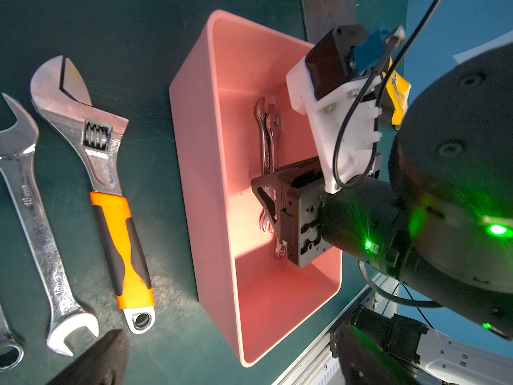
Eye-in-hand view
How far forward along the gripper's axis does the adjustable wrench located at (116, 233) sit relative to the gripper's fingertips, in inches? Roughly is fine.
3 inches
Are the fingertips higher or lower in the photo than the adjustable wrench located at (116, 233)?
lower
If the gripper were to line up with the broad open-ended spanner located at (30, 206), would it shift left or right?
left
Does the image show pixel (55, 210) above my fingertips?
yes
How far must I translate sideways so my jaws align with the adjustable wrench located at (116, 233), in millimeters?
left: 92 millimeters
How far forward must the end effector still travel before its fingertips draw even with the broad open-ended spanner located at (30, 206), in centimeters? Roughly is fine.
6 centimeters
